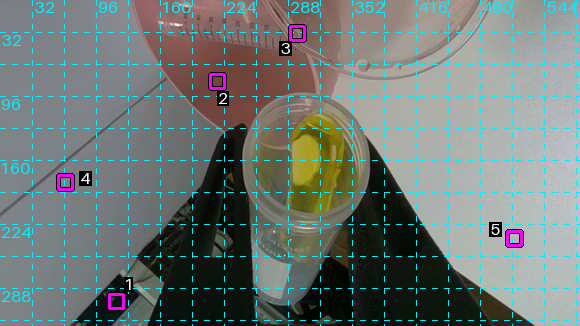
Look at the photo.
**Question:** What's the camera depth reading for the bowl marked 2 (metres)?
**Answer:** 0.306

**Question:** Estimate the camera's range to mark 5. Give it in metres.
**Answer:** 0.316

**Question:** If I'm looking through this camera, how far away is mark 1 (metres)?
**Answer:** 2.616

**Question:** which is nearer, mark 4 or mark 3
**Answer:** mark 3

